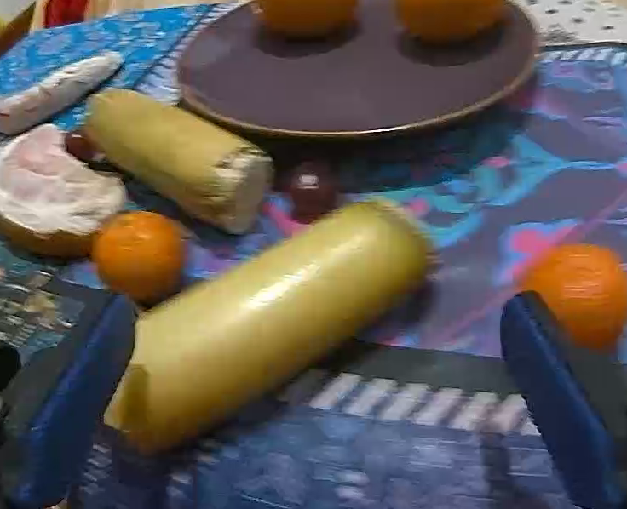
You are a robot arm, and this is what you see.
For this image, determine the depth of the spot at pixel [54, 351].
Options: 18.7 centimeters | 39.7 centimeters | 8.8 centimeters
8.8 centimeters
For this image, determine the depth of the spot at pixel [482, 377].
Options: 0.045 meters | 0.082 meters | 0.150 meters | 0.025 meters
0.150 meters
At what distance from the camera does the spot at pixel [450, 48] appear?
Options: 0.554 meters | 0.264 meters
0.264 meters
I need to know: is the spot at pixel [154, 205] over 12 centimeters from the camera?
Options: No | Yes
Yes
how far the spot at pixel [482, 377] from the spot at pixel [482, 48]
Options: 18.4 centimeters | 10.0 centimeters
18.4 centimeters
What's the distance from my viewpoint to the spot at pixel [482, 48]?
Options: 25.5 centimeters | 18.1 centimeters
25.5 centimeters
